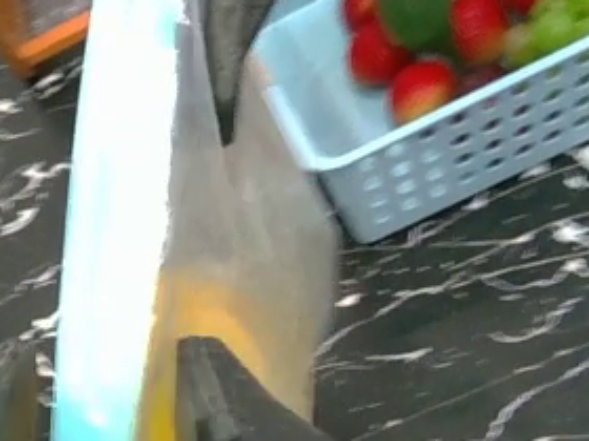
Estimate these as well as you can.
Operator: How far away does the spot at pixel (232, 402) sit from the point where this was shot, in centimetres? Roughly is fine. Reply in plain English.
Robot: Relative to the camera, the spot at pixel (232, 402) sits at a depth of 10cm.
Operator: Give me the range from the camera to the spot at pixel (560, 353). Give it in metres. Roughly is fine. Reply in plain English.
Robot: From the lens, the spot at pixel (560, 353) is about 0.39m away.
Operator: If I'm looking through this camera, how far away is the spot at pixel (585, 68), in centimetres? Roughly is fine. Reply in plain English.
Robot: The camera is separated from the spot at pixel (585, 68) by 39cm.
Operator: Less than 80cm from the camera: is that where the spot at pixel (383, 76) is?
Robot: Yes
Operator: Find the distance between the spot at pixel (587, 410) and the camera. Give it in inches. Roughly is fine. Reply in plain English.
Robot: The spot at pixel (587, 410) lies at roughly 15in from the camera.
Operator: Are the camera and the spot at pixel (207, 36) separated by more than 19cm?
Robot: No
